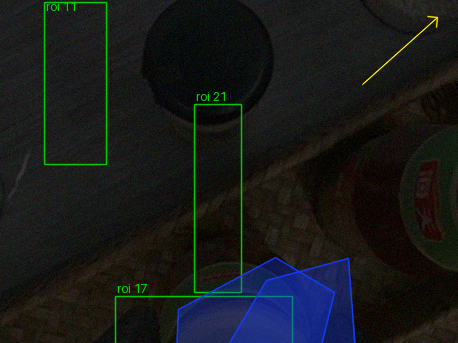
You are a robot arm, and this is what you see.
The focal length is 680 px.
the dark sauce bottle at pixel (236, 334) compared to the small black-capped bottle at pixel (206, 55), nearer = The dark sauce bottle.
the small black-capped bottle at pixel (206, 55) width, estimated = 1.6 inches.
